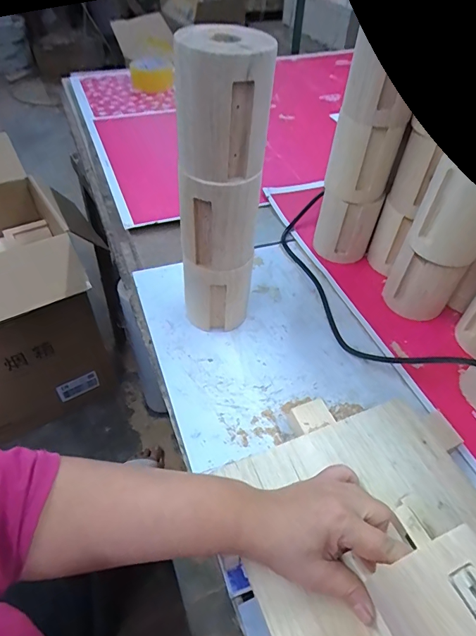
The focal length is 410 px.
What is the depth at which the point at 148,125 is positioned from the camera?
109.2cm

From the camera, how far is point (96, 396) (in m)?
1.19

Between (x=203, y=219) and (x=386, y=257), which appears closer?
(x=203, y=219)

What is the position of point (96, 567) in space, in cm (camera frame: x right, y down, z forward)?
(-9.4, 16.5, 27.1)

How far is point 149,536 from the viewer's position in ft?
0.90

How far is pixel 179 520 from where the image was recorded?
277mm

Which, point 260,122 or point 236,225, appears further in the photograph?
point 236,225

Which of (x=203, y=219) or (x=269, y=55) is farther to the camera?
(x=203, y=219)

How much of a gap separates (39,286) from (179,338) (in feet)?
1.31

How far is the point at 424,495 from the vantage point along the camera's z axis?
0.35 m

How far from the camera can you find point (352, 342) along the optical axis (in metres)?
0.50

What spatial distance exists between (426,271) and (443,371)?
121 mm

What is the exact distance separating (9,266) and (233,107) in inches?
23.53

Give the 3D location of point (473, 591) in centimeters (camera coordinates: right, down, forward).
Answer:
(13.5, 15.6, 23.4)

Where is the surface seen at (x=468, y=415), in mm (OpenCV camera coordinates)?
(252, 107, 447)

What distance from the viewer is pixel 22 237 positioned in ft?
3.39

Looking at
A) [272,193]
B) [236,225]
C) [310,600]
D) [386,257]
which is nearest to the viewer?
[310,600]

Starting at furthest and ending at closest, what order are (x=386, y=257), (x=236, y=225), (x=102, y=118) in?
(x=102, y=118) > (x=386, y=257) > (x=236, y=225)

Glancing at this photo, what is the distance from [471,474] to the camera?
1.310 ft

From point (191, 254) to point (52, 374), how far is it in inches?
30.49

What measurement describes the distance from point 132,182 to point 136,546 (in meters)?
1.15

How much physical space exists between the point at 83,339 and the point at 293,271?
66.0cm

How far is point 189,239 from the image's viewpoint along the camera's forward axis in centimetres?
43.0
